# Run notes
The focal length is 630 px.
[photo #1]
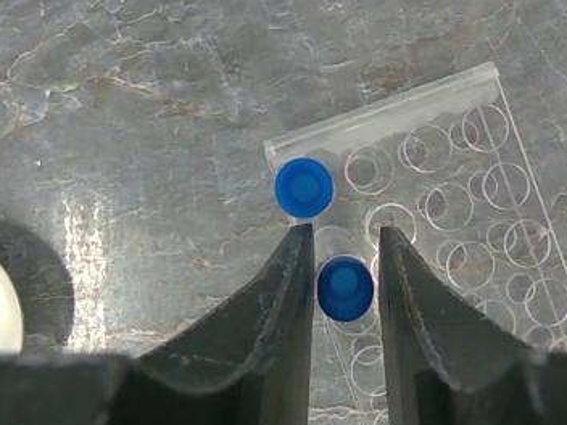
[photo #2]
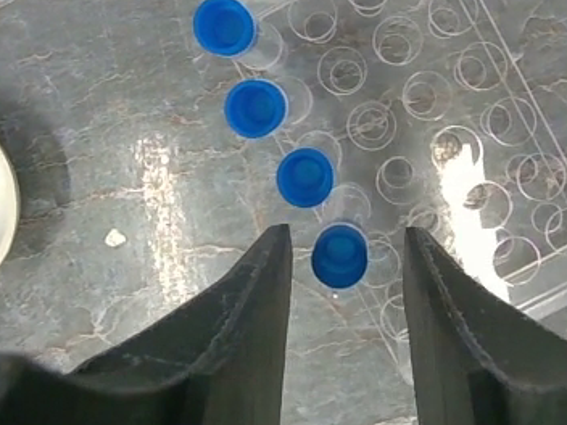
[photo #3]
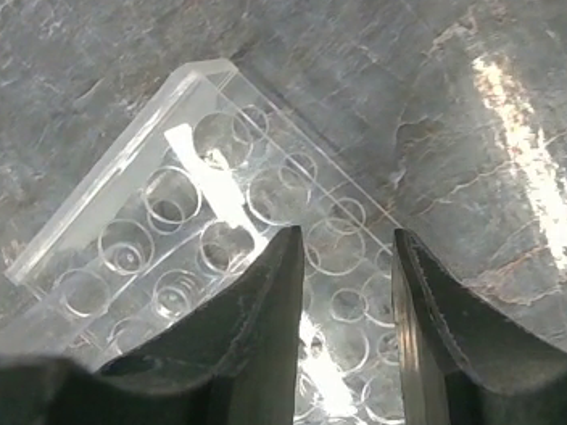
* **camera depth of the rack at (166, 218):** 200 mm
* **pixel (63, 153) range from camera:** 199 mm
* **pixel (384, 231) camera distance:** 186 mm
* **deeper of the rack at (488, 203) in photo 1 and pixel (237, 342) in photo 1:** The rack at (488, 203) in photo 1
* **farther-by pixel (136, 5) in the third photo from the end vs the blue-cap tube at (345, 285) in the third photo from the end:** 90 mm
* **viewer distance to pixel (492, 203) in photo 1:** 219 mm
